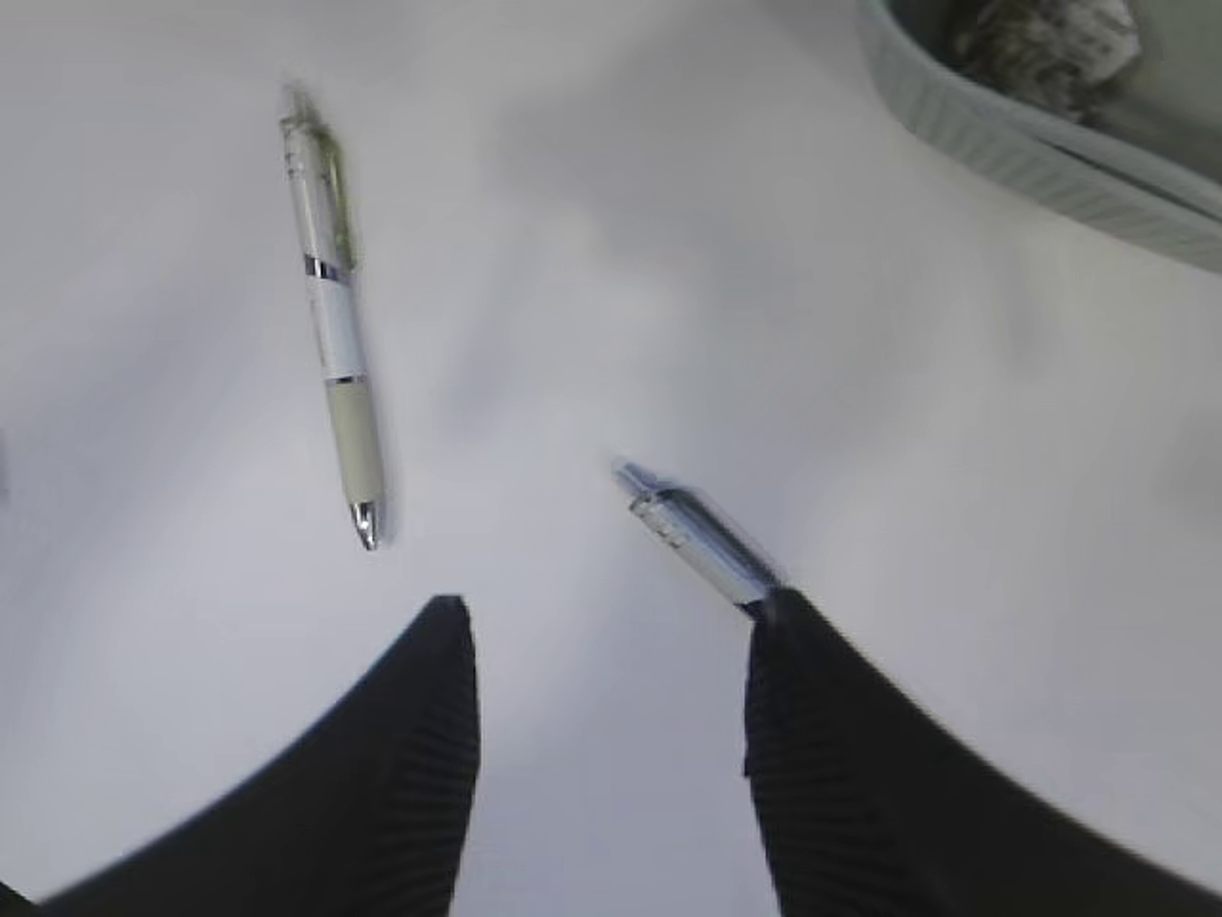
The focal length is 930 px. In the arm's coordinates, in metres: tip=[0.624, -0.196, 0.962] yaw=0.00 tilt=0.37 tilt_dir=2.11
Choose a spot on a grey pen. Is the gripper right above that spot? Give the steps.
Grey pen: at (697, 541)
Going straight down, the gripper lands at: (702, 441)
Offset right in the picture ≈ 0.000 m
Offset up in the picture ≈ -0.028 m
Picture right, in the arm's axes = (cos(yaw), sin(yaw)) = (cos(0.00), sin(0.00)) = (1.000, 0.000)
Picture up, in the arm's axes = (-sin(yaw), cos(yaw)) = (0.000, 1.000)
Move = offset right × picture right + offset up × picture up = 0.000 × (1.000, 0.000) + (-0.028) × (0.000, 1.000) = (0.000, -0.028) m
Goal = tip + move = (0.624, -0.196) + (0.000, -0.028) = (0.624, -0.224) m
Distance to move = √(0.000² + (-0.028)²) = 0.028 m
Lined up (within 0.02 m)? 0.028 ≥ 0.02, so no
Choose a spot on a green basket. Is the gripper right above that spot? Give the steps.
Green basket: at (1032, 144)
Going straight down, the gripper lands at: (702, 441)
Offset right in the picture ≈ 0.071 m
Offset up in the picture ≈ 0.073 m
Picture right, in the arm's axes = (cos(yaw), sin(yaw)) = (cos(0.00), sin(0.00)) = (1.000, 0.000)
Picture up, in the arm's axes = (-sin(yaw), cos(yaw)) = (0.000, 1.000)
Move = offset right × picture right + offset up × picture up = 0.071 × (1.000, 0.000) + 0.073 × (0.000, 1.000) = (0.071, 0.073) m
Goal = tip + move = (0.624, -0.196) + (0.071, 0.073) = (0.695, -0.123) m
Distance to move = √(0.071² + 0.073²) = 0.102 m
Lined up (within 0.02 m)? 0.102 ≥ 0.02, so no
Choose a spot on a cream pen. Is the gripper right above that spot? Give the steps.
Cream pen: at (329, 316)
Going straight down, the gripper lands at: (702, 441)
Offset right in the picture ≈ -0.117 m
Offset up in the picture ≈ 0.039 m
Picture right, in the arm's axes = (cos(yaw), sin(yaw)) = (cos(0.00), sin(0.00)) = (1.000, 0.000)
Picture up, in the arm's axes = (-sin(yaw), cos(yaw)) = (0.000, 1.000)
Move = offset right × picture right + offset up × picture up = -0.117 × (1.000, 0.000) + 0.039 × (0.000, 1.000) = (-0.117, 0.039) m
Goal = tip + move = (0.624, -0.196) + (-0.117, 0.039) = (0.507, -0.157) m
Distance to move = √((-0.117)² + 0.039²) = 0.123 m
Lined up (within 0.02 m)? 0.123 ≥ 0.02, so no
